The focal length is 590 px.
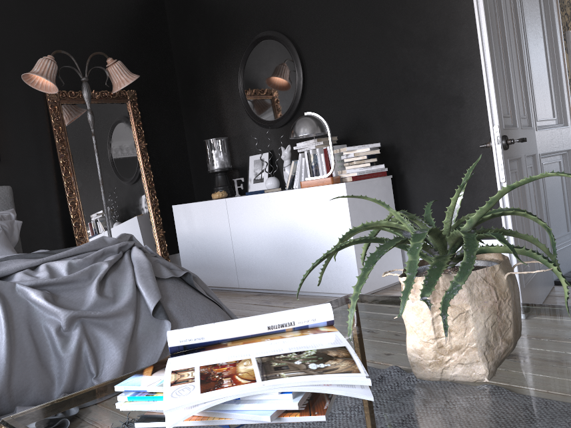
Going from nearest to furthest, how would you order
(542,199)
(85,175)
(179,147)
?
(542,199), (85,175), (179,147)

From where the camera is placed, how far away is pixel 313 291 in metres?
4.76

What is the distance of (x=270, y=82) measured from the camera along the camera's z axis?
5678 millimetres

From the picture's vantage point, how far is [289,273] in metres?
4.94

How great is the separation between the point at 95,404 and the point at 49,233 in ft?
16.3

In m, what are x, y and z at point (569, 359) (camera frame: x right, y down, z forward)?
(0.51, 0.26, 1.06)

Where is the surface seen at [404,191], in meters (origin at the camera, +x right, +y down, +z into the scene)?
(0.96, -0.18, 4.76)

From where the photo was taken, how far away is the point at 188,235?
5960mm

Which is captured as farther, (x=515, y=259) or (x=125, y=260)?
(x=125, y=260)

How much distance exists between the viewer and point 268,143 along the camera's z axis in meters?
5.87

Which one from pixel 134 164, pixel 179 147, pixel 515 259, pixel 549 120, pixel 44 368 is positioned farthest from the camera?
pixel 179 147

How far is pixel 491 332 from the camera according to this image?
100cm

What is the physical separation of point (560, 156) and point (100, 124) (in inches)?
172

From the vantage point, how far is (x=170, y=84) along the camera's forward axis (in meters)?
6.81

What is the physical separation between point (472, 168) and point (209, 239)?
4727mm

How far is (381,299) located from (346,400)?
77 cm

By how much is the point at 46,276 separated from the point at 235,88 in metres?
3.45

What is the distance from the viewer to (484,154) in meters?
4.22

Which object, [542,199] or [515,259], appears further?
[542,199]

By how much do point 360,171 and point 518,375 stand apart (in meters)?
3.64

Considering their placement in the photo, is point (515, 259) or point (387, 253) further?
point (387, 253)

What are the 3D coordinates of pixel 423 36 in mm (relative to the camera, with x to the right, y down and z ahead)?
(1034, -1329, 4437)

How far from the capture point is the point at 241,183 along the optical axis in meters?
6.27
